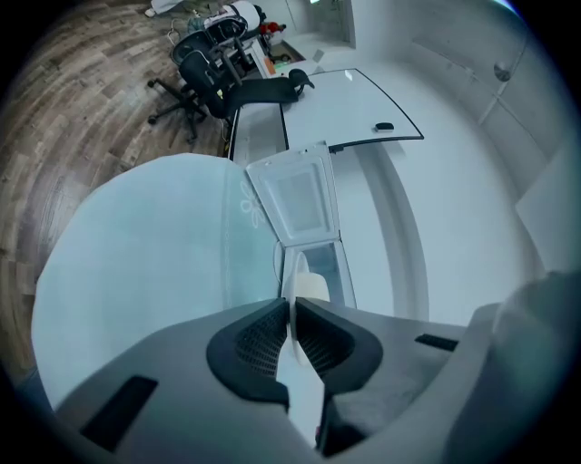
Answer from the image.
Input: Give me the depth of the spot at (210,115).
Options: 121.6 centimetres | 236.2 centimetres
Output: 121.6 centimetres
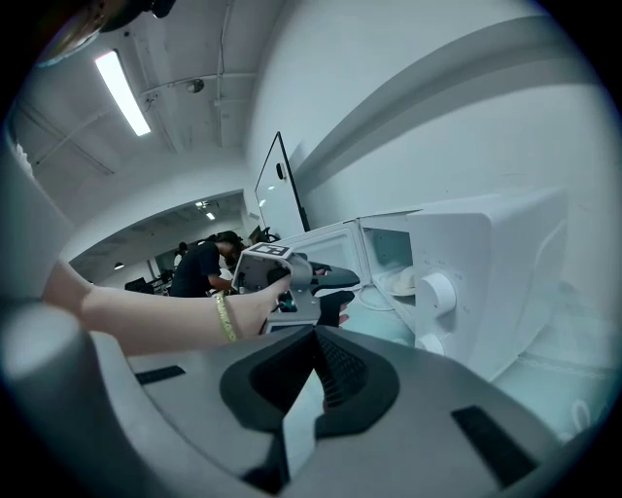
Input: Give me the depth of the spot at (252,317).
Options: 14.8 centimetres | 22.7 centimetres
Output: 14.8 centimetres
